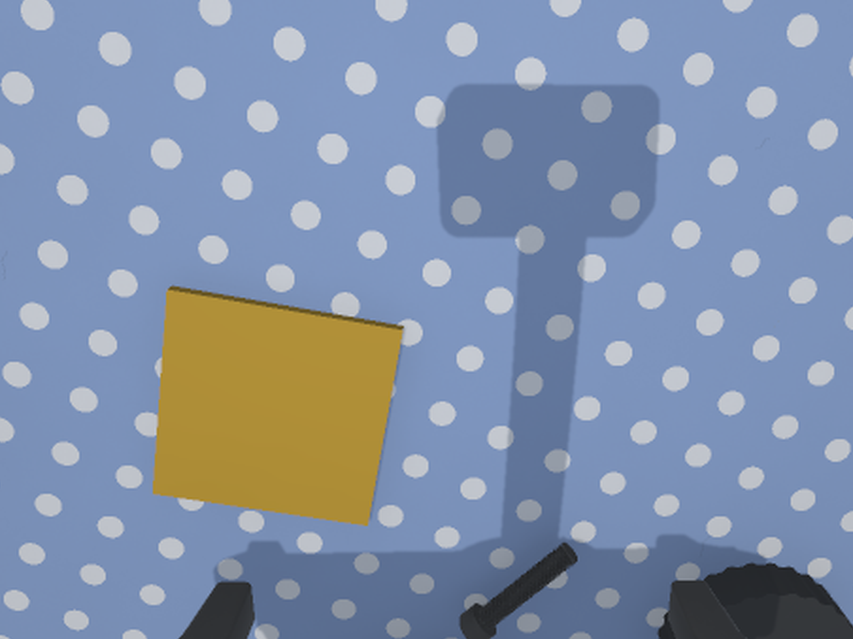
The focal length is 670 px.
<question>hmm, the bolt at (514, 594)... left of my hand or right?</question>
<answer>I'd say right.</answer>
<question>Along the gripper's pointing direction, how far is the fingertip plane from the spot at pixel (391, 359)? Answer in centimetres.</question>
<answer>1.7 centimetres ahead.</answer>
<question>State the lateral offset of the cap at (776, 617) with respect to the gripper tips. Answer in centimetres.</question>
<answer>From here, 8.1 centimetres right.</answer>
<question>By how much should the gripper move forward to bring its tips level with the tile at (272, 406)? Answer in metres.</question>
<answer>Looks like 0.016 metres.</answer>
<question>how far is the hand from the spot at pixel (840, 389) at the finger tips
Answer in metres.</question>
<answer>It's 0.107 metres.</answer>
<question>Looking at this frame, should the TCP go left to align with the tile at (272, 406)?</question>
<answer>yes</answer>
